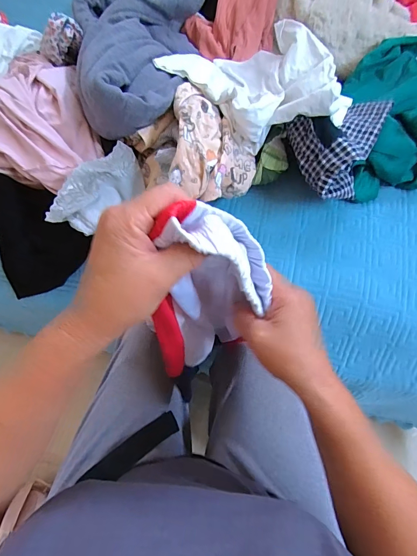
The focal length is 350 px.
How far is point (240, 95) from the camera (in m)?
0.579
